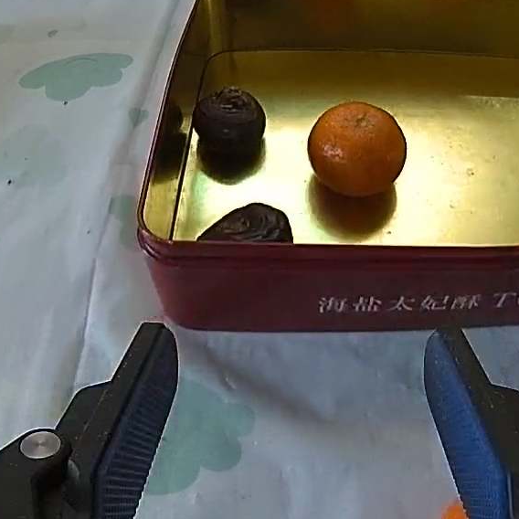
(1) Would the mandarin be narrow enough for fingers opened to 2.1 cm?
Solution: No.
(2) With respect to the image's vertical axis, is the red tin located at 443,292 displaced down or up from the mandarin?
Solution: Down.
(3) Tell me which way the mandarin should move sideways to be centred in the frame.
Solution: Left.
(4) Left or right: which way does the red tin located at 443,292 travel to reach the mandarin in this shot?
Solution: Left.
